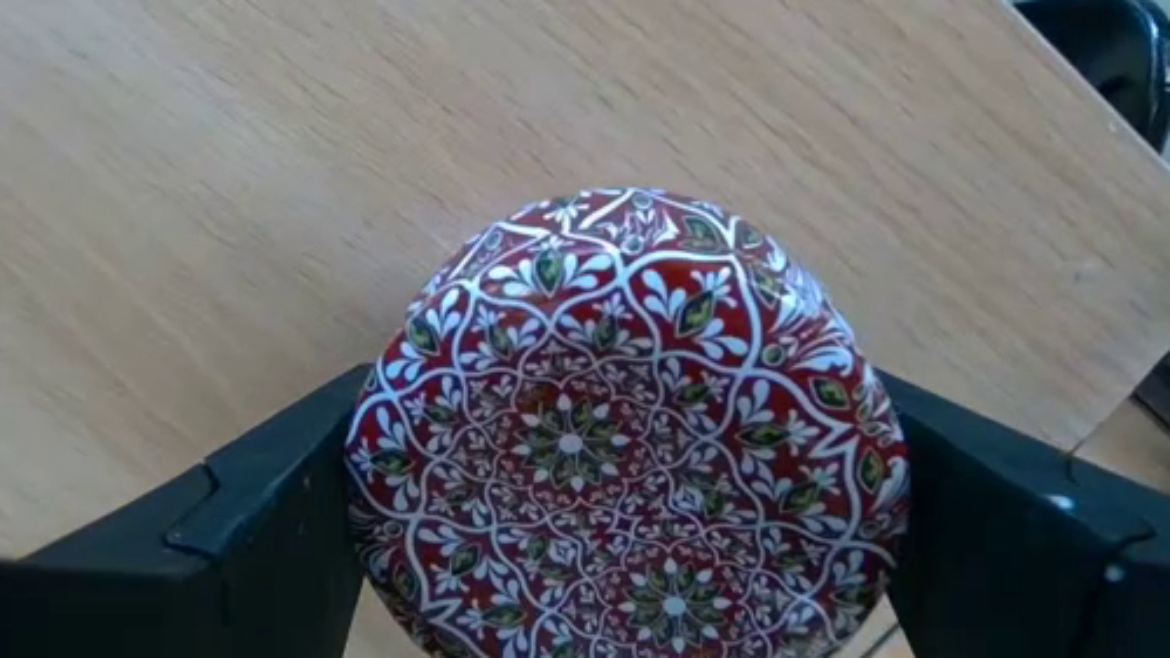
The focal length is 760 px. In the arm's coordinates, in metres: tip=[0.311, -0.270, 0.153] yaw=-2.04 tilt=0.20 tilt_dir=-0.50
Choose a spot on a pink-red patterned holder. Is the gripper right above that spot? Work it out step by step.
Pink-red patterned holder: pixel (625, 436)
Spot straight below the gripper: (624, 394)
Offset right in the image: about -0.003 m
Offset up in the image: about 0.005 m (as if seen from straight overhead; perspective puts the point's pixel below the landing spot)
Image right, in the arm's axes = (cos(yaw), sin(yaw)) = (cos(-2.04), sin(-2.04)) = (-0.452, -0.892)
Image up, in the arm's axes = (-sin(yaw), cos(yaw)) = (0.892, -0.452)
Move = offset right * image right + offset up * image up = -0.003 * (-0.452, -0.892) + 0.005 * (0.892, -0.452) = (0.006, 0.000) m
New position = tip + move = (0.311, -0.270) + (0.006, 0.000) = (0.317, -0.270) m
Distance to move = sqrt(0.006^2 + 0.000^2) = 0.006 m
Lined up (within 0.02 m)? 0.006 < 0.02, so yes
